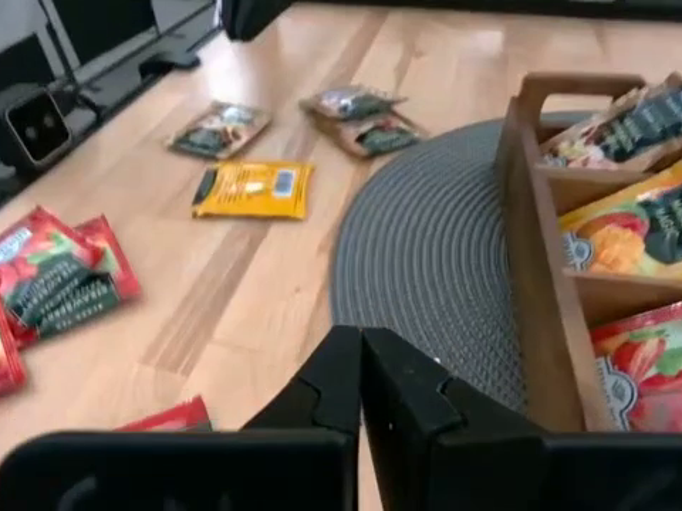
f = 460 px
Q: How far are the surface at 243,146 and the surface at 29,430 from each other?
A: approx. 0.238 m
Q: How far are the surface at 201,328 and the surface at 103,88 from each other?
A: approx. 2.537 m
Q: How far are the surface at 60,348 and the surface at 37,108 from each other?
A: approx. 0.195 m
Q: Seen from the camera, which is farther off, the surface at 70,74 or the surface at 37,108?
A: the surface at 70,74
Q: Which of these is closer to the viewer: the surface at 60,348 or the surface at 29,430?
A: the surface at 29,430
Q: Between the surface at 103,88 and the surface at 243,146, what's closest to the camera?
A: the surface at 243,146
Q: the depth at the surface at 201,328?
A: approx. 0.228 m
